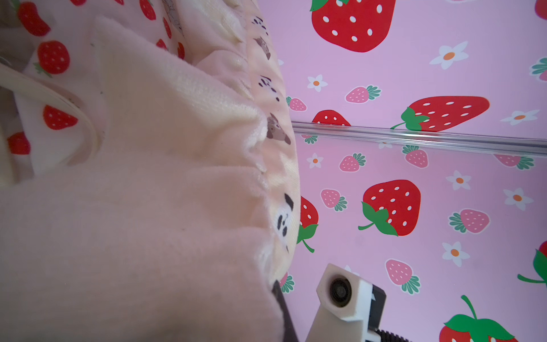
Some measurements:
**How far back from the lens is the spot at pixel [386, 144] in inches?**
about 26.9 inches

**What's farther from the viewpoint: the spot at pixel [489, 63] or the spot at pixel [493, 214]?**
the spot at pixel [493, 214]

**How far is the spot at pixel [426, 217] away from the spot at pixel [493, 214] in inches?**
about 6.3 inches

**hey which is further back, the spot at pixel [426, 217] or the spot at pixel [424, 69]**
the spot at pixel [426, 217]

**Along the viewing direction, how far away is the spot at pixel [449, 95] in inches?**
about 19.1 inches

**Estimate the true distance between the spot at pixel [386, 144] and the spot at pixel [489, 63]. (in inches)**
about 12.3 inches

